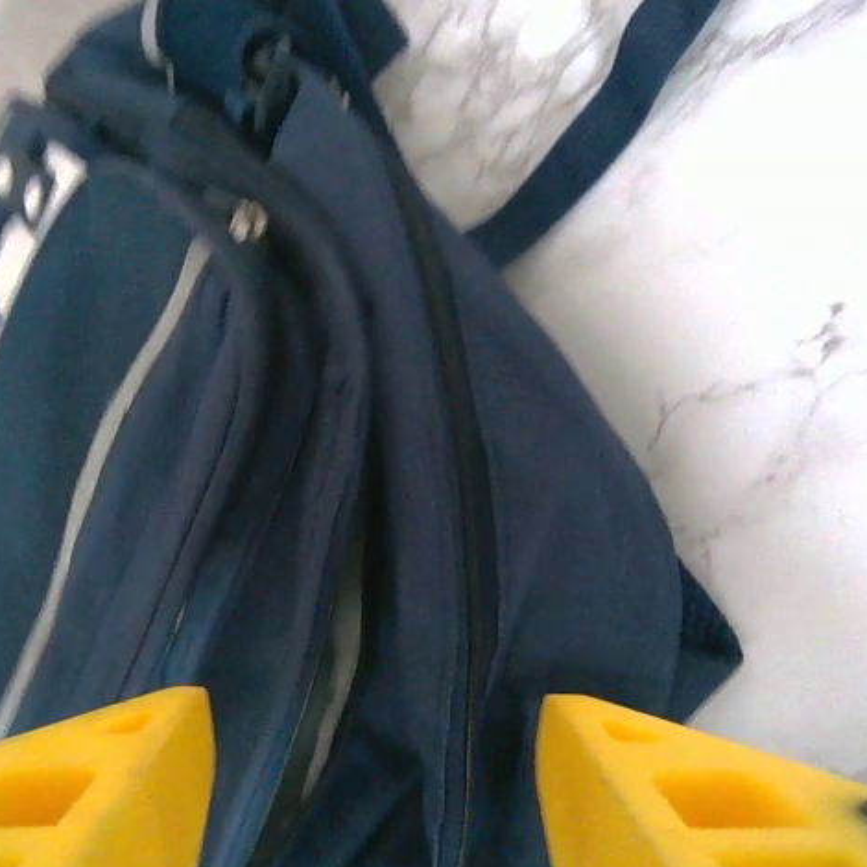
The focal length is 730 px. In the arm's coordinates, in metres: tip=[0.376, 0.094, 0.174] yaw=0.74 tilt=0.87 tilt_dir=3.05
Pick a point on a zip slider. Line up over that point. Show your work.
Zip slider: pixel (248, 225)
Spot straight below the gripper: (686, 647)
Gap right in the image: about -0.079 m
Gap up in the image: about 0.110 m
Image right, in the arm's axes = (cos(yaw), sin(yaw)) = (cos(0.74), sin(0.74)) = (0.738, 0.674)
Image up, in the arm's axes = (-sin(yaw), cos(yaw)) = (-0.674, 0.738)
Move = gap right * image right + gap up * image up = -0.079 * (0.738, 0.674) + 0.110 * (-0.674, 0.738) = (-0.132, 0.028) m
New position = tip + move = (0.376, 0.094) + (-0.132, 0.028) = (0.244, 0.122) m
Length of the move = sqrt((-0.132)^2 + 0.028^2) = 0.135 m
Lined up before moving (within 0.02 m)? 0.135 >= 0.02, so no
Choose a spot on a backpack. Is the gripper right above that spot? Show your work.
Backpack: pixel (238, 434)
Spot straight below the gripper: (686, 647)
Gap right in the image: about -0.072 m
Gap up in the image: about 0.052 m
Image right, in the arm's axes = (cos(yaw), sin(yaw)) = (cos(0.74), sin(0.74)) = (0.738, 0.674)
Image up, in the arm's axes = (-sin(yaw), cos(yaw)) = (-0.674, 0.738)
Move = gap right * image right + gap up * image up = -0.072 * (0.738, 0.674) + 0.052 * (-0.674, 0.738) = (-0.088, -0.010) m
New position = tip + move = (0.376, 0.094) + (-0.088, -0.010) = (0.288, 0.084) m
Length of the move = sqrt((-0.088)^2 + (-0.010)^2) = 0.089 m
Lined up (within 0.02 m)? 0.089 >= 0.02, so no
